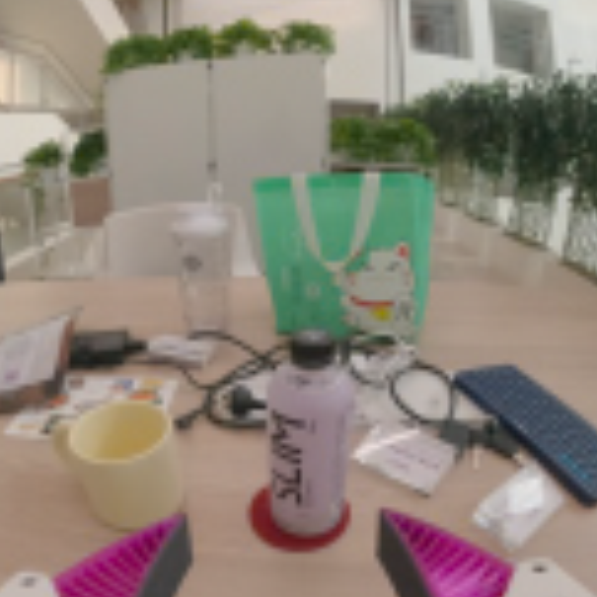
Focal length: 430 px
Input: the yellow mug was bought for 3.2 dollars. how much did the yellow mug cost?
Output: the yellow mug cost 3.2 dollars.
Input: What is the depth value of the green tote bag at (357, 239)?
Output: 61.6 cm
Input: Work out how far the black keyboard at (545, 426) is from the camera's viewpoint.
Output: 44.6 cm
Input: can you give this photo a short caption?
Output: a cluttered table in a bright atrium
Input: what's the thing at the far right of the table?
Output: it's a dark blue keyboard.
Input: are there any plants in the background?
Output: yes, there are
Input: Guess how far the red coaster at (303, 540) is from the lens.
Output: 31.9 cm
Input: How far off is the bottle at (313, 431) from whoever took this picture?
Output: 29.0 cm
